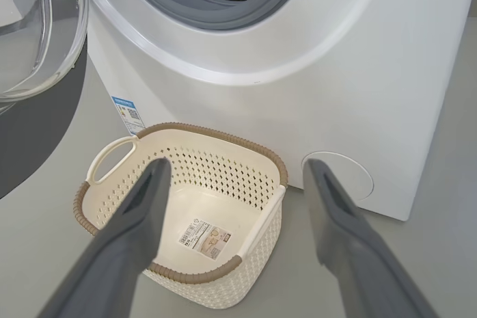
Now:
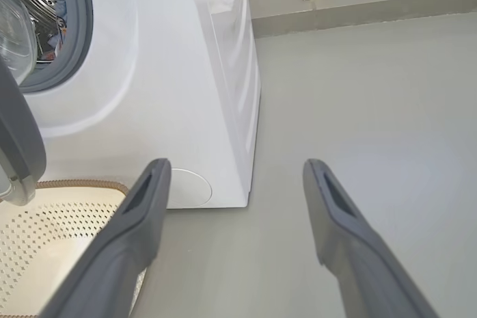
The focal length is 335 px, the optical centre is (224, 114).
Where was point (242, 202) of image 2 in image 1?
[404, 215]
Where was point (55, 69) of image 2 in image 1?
[248, 8]
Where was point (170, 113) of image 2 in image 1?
[370, 91]
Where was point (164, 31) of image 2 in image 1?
out of view
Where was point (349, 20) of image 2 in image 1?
out of view
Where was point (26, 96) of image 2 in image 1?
[202, 32]
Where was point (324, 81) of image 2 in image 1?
out of view
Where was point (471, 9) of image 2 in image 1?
out of view
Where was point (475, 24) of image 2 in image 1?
out of view
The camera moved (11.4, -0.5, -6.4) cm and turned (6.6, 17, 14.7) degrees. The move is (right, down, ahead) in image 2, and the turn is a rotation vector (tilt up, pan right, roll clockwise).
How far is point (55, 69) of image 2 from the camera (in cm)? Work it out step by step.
Same point in image 1: (248, 8)
Lens distortion: small
Without the rotation = (248, 8) rotated by (-6.6, -17, -14.7) degrees = (126, 56)
Shift in x = 126 − 55 = 71 px
Pixels from centre = 126 − 224 = -98 px
Depth = (focal length × move right − pixels from centre × move ahead) / shift = (335 × 11.4 − (-98) × (-6.4)) / 71 = (3819 − 627.2) / 71 = 3191.8 / 71 = 45.0 cm
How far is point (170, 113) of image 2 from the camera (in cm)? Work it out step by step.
Same point in image 1: (370, 91)
Lens distortion: small
Without the rotation = (370, 91) rotated by (-6.6, -17, -14.7) degrees = (258, 109)
Shift in x = 258 − 170 = 88 px
Pixels from centre = 258 − 224 = 34 px
Depth = (focal length × move right − pixels from centre × move ahead) / shift = (335 × 11.4 − 34 × (-6.4)) / 88 = (3819 − (-217.6)) / 88 = 4036.6 / 88 = 45.9 cm
